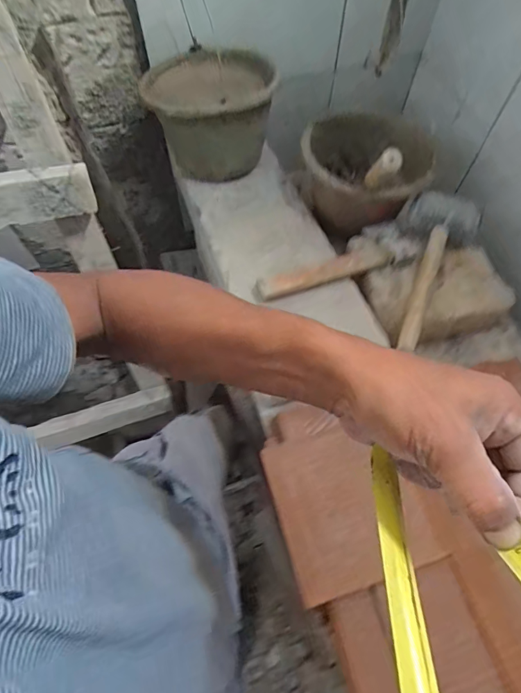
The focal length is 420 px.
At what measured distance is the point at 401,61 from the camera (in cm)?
97.3

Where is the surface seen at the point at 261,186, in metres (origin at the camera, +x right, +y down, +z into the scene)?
(0.002, -0.327, 0.839)

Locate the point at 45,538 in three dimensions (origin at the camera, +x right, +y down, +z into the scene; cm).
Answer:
(-9.8, 8.7, 20.4)

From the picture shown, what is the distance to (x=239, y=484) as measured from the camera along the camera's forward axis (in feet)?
4.60

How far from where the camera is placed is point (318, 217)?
77.0 cm

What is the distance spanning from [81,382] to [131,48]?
3.486 ft

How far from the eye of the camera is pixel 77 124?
2.899 ft

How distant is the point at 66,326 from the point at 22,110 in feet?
1.57

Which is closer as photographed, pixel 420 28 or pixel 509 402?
pixel 509 402

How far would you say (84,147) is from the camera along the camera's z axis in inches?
36.01

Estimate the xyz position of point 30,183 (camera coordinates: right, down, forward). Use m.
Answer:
(-0.322, -0.231, 0.594)

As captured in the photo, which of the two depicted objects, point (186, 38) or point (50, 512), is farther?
point (186, 38)

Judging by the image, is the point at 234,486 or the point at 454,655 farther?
the point at 234,486

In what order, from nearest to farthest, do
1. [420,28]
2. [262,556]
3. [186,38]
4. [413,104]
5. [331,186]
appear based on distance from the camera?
[331,186]
[186,38]
[420,28]
[413,104]
[262,556]

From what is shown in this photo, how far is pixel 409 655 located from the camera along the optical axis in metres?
0.18

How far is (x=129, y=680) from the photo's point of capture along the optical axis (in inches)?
9.09

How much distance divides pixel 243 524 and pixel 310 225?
960 mm

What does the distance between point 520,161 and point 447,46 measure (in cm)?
40.9

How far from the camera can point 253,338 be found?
265 mm

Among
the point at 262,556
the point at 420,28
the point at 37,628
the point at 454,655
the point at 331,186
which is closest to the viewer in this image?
the point at 37,628

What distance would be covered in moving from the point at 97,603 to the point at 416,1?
1.14m

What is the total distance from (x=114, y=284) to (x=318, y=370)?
0.569 ft

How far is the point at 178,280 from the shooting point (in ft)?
1.05
